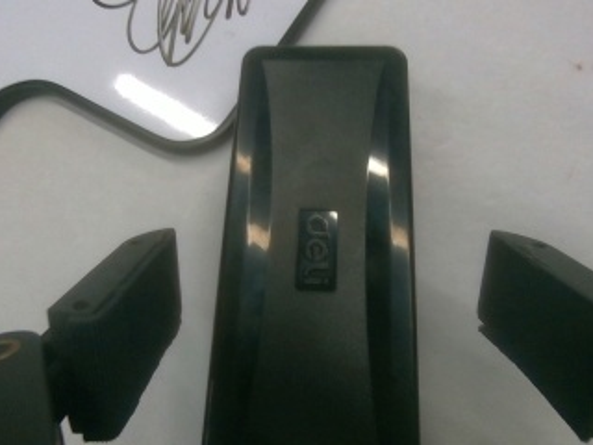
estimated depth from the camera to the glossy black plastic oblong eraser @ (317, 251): 4.1 in
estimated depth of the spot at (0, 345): 2.4 in
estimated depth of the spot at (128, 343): 2.8 in
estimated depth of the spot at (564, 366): 2.8 in
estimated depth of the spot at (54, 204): 5.5 in
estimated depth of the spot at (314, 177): 4.3 in
